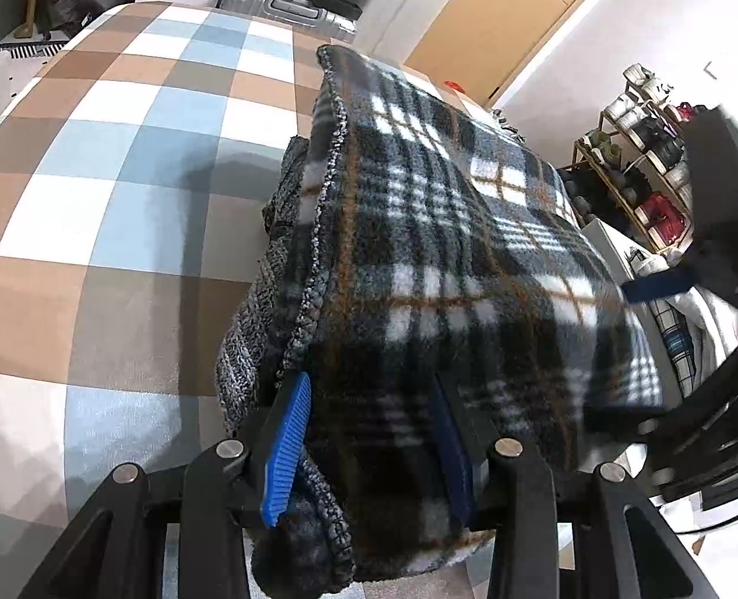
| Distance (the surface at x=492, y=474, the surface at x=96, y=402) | 0.143 meters. |
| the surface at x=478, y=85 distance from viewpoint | 1.832 meters. |
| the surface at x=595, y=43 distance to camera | 1.312 meters. |
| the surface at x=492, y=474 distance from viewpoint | 0.068 meters. |
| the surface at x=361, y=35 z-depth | 1.134 meters. |
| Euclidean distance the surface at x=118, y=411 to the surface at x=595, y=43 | 2.291 meters. |
